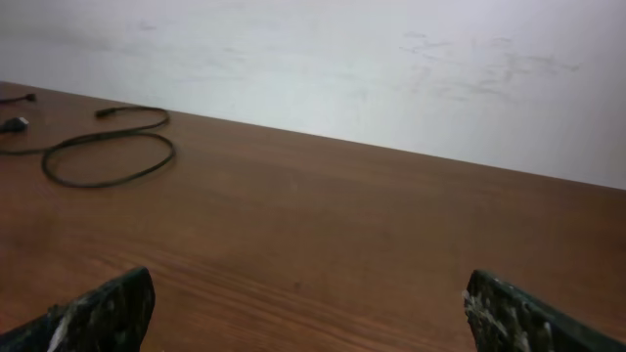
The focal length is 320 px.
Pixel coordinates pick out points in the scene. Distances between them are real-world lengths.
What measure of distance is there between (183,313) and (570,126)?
2.064ft

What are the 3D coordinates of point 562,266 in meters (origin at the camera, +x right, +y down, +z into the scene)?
(0.294, 0.107, 0.366)

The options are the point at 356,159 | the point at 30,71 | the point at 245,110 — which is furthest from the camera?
the point at 30,71

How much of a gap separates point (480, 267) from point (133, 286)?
369mm

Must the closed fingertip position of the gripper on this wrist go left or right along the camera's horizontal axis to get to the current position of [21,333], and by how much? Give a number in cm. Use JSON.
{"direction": "left", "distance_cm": 5.4}

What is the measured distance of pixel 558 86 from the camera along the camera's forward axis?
501mm

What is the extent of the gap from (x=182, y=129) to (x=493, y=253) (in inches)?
22.52

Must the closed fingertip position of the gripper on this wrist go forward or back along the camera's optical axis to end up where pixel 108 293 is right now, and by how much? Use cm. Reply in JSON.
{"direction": "back", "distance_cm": 1.9}

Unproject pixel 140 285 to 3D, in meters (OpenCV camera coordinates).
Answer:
(-0.047, 0.031, 0.087)

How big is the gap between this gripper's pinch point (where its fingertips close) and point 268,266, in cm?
25.4

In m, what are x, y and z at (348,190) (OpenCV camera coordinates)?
(0.058, 0.023, 0.480)

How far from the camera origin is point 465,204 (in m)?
0.466

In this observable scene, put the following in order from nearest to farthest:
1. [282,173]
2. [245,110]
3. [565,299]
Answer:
[565,299], [282,173], [245,110]

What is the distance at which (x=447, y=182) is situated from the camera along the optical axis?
1.712ft

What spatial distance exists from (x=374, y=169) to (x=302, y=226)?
0.200 meters

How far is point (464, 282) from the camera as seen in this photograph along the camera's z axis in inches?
13.18

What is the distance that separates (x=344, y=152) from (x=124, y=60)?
0.524 meters

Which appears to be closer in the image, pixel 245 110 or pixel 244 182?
pixel 244 182

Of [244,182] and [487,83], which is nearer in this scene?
[244,182]

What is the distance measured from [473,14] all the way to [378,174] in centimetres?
28.9

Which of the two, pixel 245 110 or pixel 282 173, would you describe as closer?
pixel 282 173

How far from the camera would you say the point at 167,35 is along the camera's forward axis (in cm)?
63.8

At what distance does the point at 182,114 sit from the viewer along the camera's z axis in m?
0.705

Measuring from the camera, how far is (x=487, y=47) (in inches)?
19.79

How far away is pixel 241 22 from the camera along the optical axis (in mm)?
589

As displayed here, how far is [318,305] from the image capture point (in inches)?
11.74

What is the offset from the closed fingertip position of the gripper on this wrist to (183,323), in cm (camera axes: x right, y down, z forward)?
(-11.0, 9.4, 17.8)
